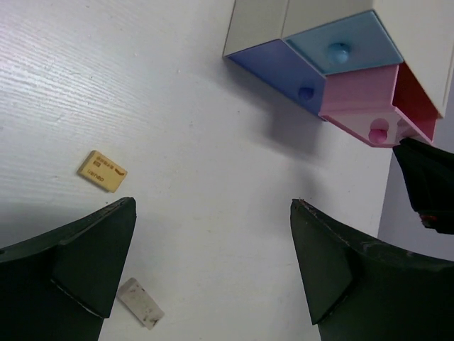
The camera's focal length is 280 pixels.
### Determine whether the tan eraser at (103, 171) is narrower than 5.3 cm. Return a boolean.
True

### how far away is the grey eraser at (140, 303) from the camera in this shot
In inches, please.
About 10.4 in.

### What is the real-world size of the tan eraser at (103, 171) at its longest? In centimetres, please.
About 3.4 cm, I think.

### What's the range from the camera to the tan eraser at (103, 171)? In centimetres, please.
Somewhere near 22.9 cm.

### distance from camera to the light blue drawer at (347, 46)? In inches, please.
It's about 9.3 in away.

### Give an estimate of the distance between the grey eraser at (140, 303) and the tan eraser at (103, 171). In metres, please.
roughly 0.132 m

